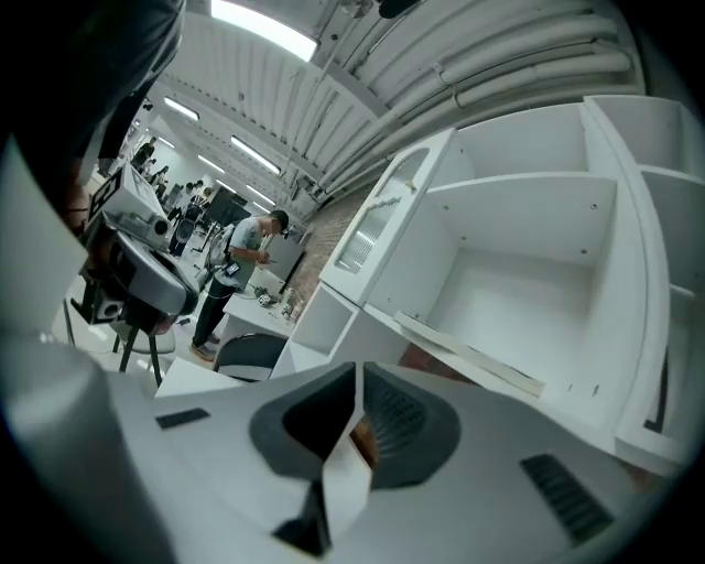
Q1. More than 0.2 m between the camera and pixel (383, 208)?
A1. yes

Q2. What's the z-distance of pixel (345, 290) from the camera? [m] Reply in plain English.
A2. Pixel (345, 290) has a depth from the camera of 0.40 m.

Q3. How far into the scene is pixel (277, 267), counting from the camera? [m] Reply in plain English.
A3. From the viewpoint of this photo, pixel (277, 267) is 2.32 m away.

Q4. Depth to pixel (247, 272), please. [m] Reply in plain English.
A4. The estimated depth of pixel (247, 272) from the camera is 1.50 m.

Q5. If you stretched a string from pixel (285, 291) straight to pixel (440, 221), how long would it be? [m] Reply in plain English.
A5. A string stretched from pixel (285, 291) to pixel (440, 221) would measure 1.84 m.

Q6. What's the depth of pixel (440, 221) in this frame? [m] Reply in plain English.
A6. Pixel (440, 221) has a depth from the camera of 0.41 m.

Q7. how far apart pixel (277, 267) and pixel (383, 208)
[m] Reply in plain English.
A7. The segment joining pixel (277, 267) and pixel (383, 208) has a length of 2.24 m.

